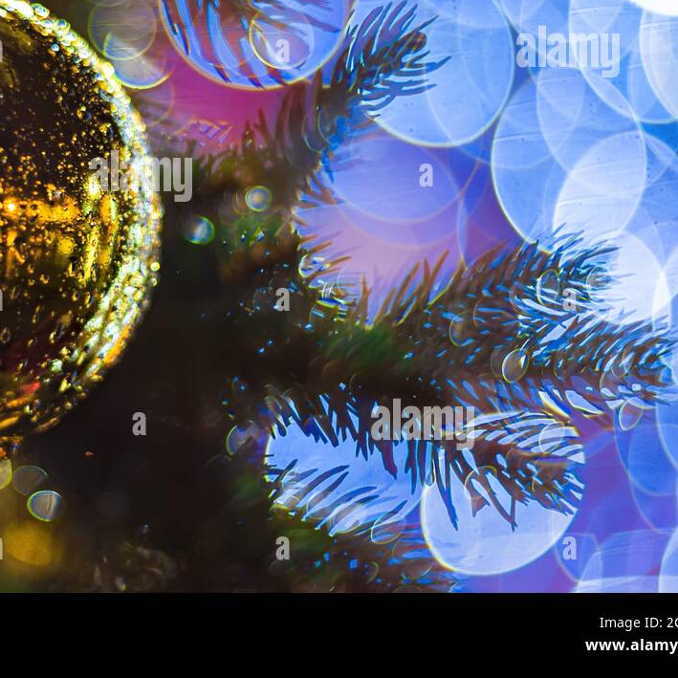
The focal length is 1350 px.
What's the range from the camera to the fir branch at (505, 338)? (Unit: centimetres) approx. 26.6cm
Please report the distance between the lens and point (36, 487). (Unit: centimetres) approx. 29.9cm
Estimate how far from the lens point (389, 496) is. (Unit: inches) approx. 11.5in
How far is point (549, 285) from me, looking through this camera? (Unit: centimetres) approx. 26.6cm
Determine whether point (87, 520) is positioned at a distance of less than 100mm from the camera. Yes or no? no
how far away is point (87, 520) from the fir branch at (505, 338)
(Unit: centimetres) approx. 9.8cm
